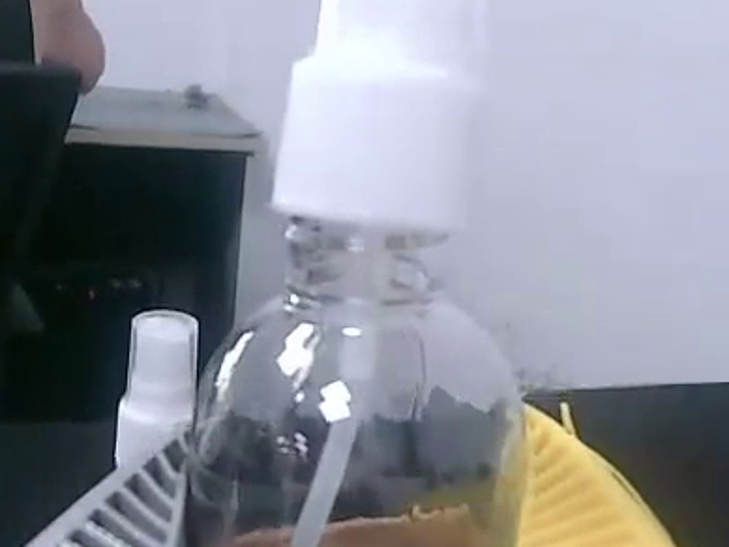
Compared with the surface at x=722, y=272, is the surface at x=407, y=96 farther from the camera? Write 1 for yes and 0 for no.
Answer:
0
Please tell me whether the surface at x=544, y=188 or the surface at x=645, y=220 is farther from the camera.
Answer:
surface at x=544, y=188
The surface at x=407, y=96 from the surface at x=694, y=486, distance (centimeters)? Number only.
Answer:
45.1
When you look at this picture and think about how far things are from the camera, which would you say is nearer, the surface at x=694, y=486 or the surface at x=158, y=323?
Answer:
surface at x=158, y=323
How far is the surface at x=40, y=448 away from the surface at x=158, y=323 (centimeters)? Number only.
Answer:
26.1
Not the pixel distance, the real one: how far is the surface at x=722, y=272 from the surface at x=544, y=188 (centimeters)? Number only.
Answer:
33.0
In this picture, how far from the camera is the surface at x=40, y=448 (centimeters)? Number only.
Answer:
43.8
